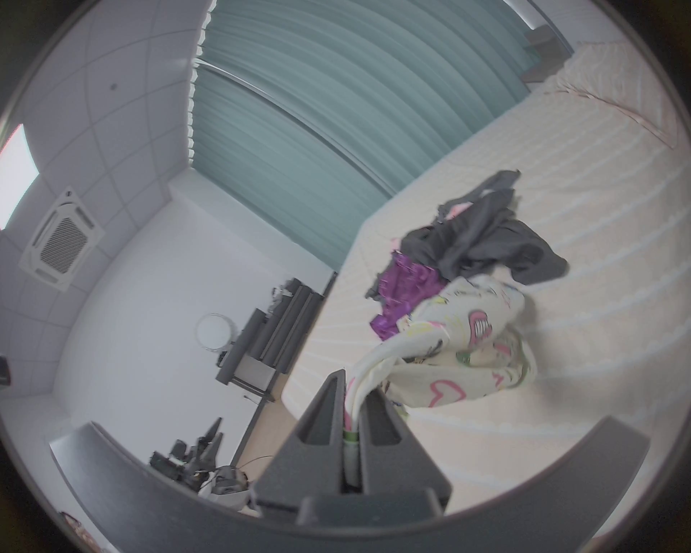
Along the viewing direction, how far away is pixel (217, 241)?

243.1 centimeters

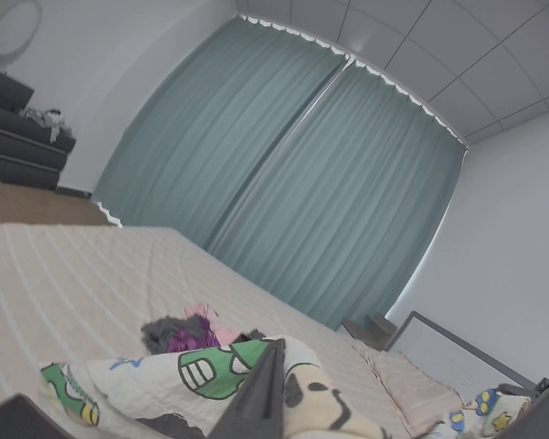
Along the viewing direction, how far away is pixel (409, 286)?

149.8 centimeters

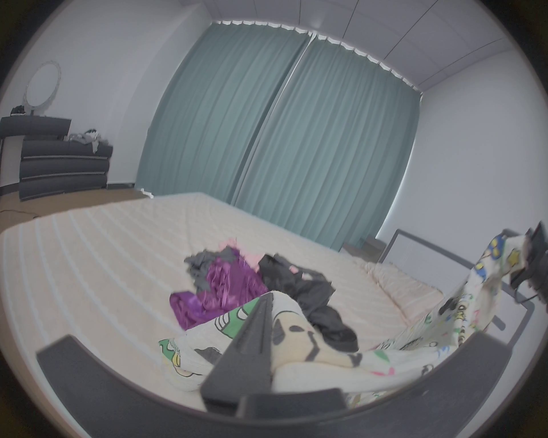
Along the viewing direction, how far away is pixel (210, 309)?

28.0 centimeters

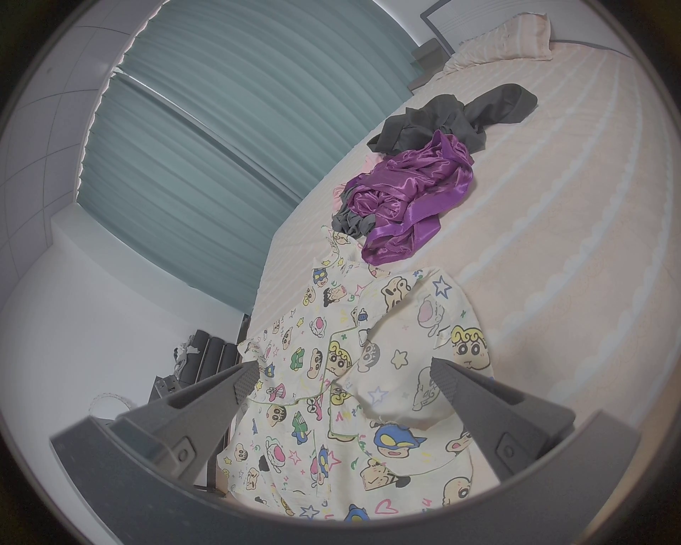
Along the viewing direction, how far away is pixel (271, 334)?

47.5 centimeters

